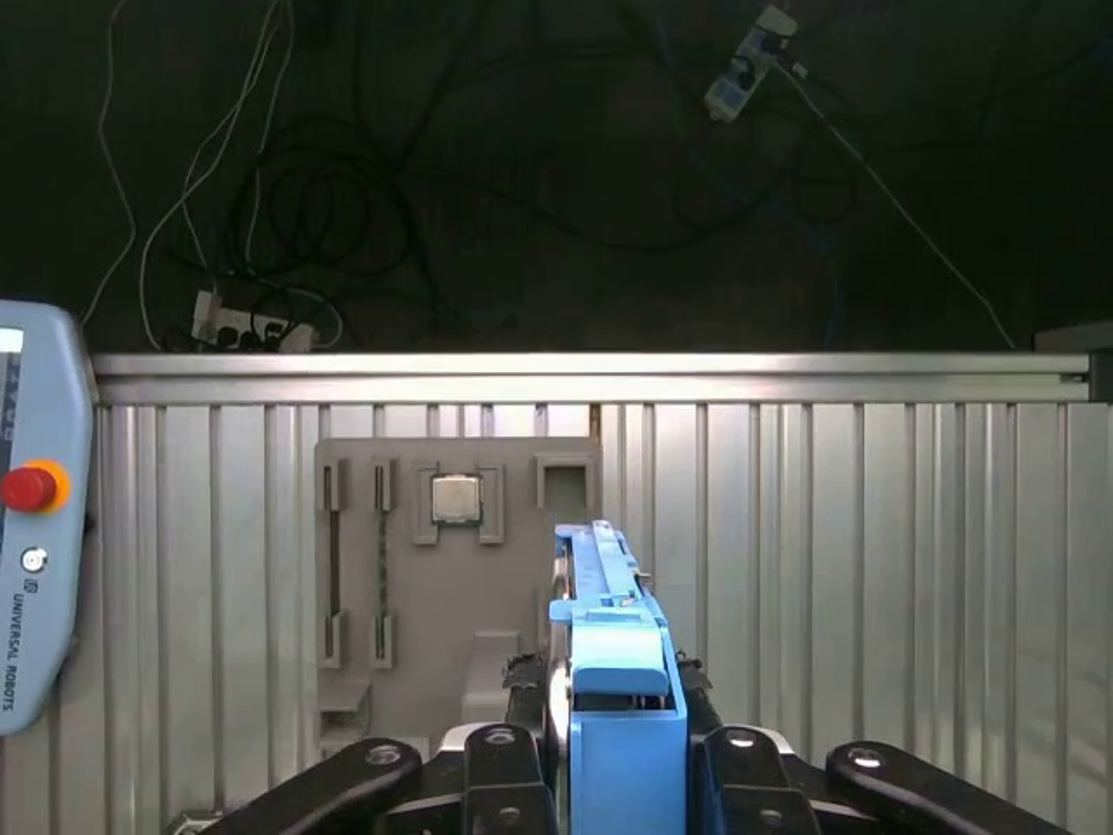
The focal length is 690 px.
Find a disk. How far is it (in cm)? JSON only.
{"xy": [613, 670], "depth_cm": 12.5}
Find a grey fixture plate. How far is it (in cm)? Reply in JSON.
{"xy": [456, 583], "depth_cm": 49.7}
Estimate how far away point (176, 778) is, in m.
0.501
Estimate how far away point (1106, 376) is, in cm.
51.2
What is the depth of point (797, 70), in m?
1.323
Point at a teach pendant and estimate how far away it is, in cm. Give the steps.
Position in the image: (35, 522)
Endpoints: (46, 305), (46, 700)
Apparent span = 700 − 305 = 395 px
Actual span ≈ 27.0 cm
Distance from the camera = focal length × actual span ÷ apparent span = 690 × 27.0 ÷ 395 = 47.2 cm
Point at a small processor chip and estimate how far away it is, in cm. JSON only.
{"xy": [458, 500], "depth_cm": 48.5}
